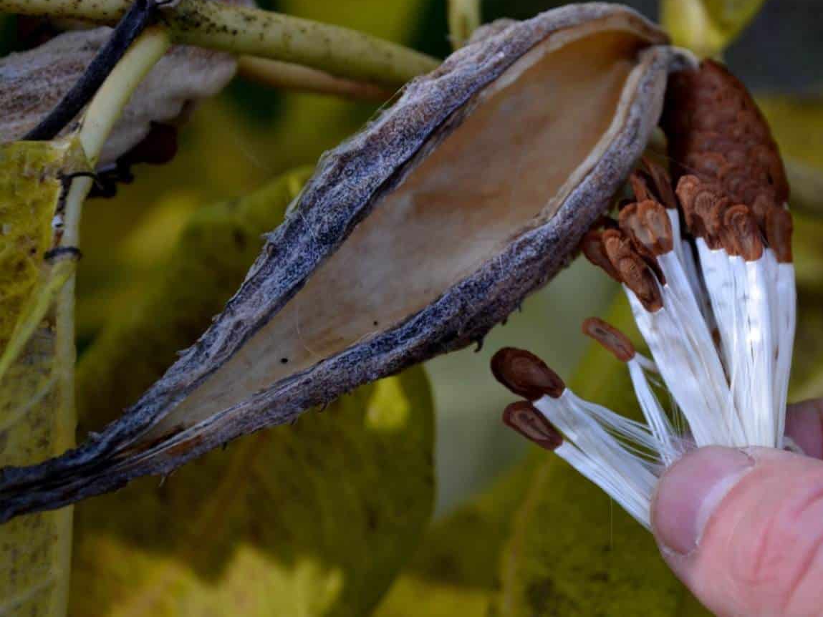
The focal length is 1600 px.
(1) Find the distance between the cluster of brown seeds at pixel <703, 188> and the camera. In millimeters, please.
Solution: 213 millimeters
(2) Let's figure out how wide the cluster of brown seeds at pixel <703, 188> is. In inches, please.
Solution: 0.9 inches
